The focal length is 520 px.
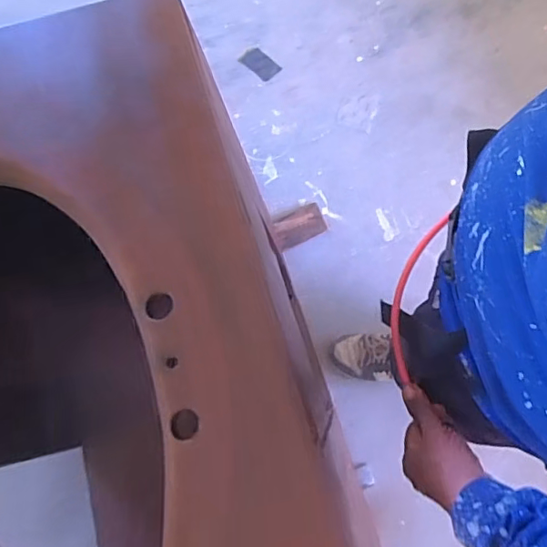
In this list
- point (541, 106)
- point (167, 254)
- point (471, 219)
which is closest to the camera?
point (541, 106)

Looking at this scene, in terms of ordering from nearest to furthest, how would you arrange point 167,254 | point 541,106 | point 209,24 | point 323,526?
point 541,106
point 323,526
point 167,254
point 209,24

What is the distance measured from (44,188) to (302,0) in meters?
1.481

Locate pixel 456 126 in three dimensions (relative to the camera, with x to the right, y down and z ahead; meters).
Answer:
(0.589, -0.476, 1.550)

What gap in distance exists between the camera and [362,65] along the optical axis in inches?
62.41

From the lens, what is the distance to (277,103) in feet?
5.259

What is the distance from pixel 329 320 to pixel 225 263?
0.937 m

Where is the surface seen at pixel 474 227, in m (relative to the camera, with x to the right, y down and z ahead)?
(0.143, -0.033, 0.351)

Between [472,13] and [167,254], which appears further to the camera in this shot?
[472,13]

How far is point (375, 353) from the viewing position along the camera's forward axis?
1315 millimetres

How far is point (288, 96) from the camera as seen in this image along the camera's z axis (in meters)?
1.603

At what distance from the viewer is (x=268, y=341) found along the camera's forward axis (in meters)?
0.522

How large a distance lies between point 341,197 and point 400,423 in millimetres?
635

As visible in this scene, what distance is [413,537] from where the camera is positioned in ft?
4.419

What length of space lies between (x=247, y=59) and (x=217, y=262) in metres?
1.318

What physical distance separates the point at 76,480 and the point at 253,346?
3.759 ft

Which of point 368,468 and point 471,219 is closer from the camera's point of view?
point 471,219

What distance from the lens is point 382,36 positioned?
1.598 meters

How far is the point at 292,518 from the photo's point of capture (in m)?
0.461

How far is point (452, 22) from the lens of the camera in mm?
1592

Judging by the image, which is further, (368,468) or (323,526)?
(368,468)

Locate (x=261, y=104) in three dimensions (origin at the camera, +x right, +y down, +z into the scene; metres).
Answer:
(-0.038, -0.544, 1.605)

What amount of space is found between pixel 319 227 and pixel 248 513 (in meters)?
1.083
